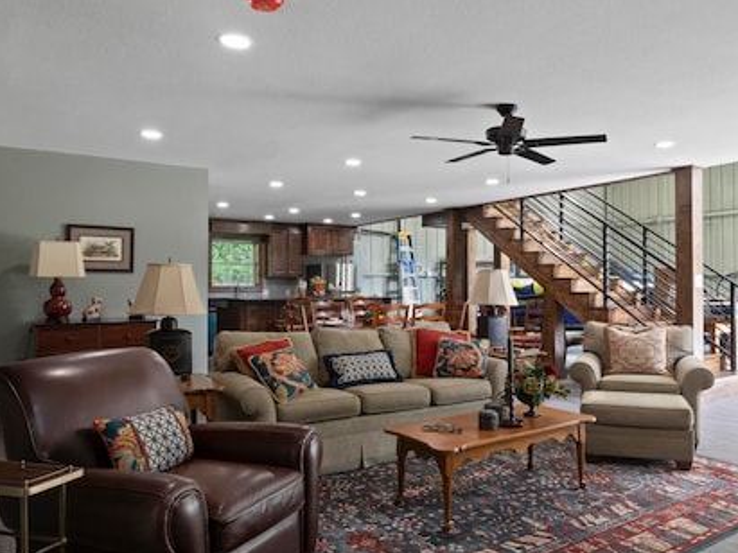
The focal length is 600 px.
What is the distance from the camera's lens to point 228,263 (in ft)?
37.8

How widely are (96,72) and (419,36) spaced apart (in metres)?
1.94

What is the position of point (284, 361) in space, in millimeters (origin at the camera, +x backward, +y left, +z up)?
(-4006, 542, -562)

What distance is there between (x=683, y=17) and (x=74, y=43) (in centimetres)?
301

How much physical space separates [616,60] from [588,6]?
2.40 ft

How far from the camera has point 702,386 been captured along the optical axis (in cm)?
395

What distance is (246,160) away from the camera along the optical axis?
19.9 ft

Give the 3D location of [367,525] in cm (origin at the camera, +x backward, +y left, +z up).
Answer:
(-300, 0, -124)

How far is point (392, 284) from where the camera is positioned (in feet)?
44.6

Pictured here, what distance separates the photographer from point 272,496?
222 centimetres

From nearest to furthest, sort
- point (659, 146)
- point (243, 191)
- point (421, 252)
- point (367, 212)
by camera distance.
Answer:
point (659, 146), point (243, 191), point (367, 212), point (421, 252)

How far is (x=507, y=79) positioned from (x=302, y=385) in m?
2.31

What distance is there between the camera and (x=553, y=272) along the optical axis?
24.8 feet

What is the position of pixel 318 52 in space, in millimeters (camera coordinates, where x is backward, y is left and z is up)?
(-3263, 260, 1194)

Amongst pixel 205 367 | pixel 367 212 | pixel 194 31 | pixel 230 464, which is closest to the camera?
pixel 230 464

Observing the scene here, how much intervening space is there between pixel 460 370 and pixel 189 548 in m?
2.98

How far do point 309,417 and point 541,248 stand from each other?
529 cm

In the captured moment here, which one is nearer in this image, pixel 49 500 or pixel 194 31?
pixel 49 500

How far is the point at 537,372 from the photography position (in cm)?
348

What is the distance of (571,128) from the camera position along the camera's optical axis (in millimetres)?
4635

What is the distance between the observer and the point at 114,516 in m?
1.94

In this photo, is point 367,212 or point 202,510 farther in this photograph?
point 367,212

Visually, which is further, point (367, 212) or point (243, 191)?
point (367, 212)
